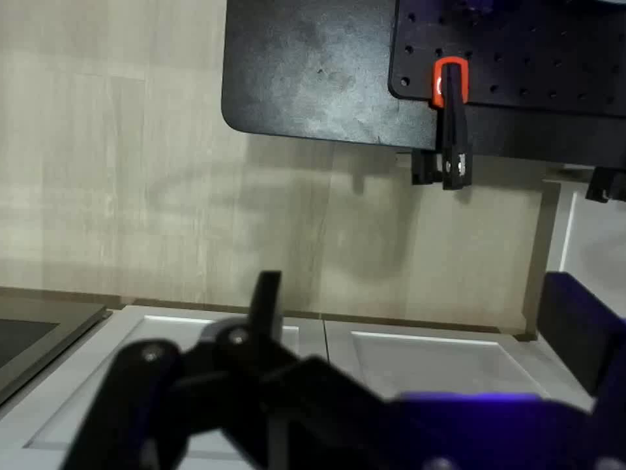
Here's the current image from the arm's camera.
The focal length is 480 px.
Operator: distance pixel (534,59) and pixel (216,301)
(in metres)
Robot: Roughly 0.958 metres
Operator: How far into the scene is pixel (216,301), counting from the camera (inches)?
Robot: Roughly 47.2 inches
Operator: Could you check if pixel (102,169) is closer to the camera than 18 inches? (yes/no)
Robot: No
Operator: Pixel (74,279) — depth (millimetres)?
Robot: Roughly 1180 millimetres
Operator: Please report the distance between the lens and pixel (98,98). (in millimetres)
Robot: Roughly 1111 millimetres
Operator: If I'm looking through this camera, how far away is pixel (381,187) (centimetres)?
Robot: Roughly 116.4 centimetres
